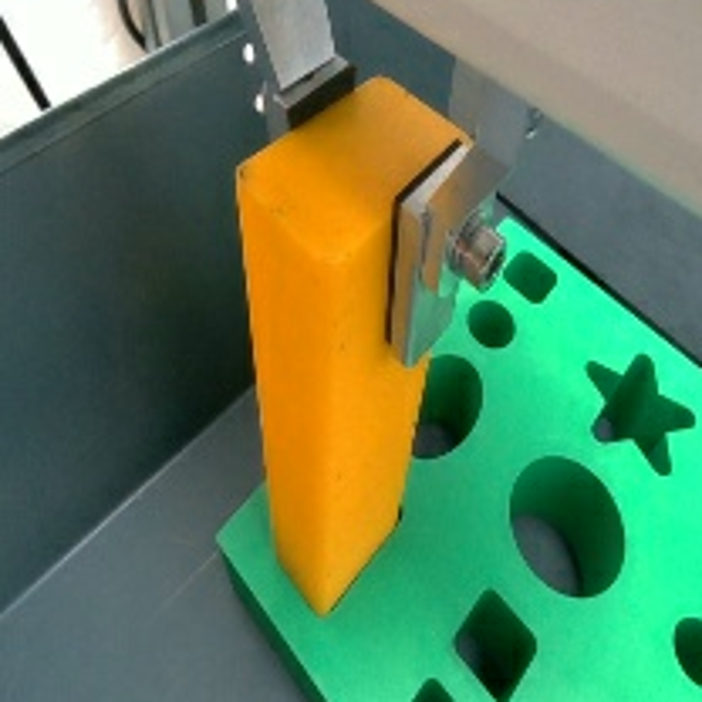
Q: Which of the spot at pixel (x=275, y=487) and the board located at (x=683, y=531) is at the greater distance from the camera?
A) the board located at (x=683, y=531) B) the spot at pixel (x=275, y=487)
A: A
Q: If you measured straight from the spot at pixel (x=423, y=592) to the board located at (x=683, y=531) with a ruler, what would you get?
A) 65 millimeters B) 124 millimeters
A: B
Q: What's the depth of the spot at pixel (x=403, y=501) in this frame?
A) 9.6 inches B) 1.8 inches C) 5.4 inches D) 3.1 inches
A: A
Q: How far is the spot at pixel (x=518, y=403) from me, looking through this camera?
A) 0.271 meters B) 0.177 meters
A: A
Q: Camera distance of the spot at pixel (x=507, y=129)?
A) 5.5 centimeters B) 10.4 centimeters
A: B
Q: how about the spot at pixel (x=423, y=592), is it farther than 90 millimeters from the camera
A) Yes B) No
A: A
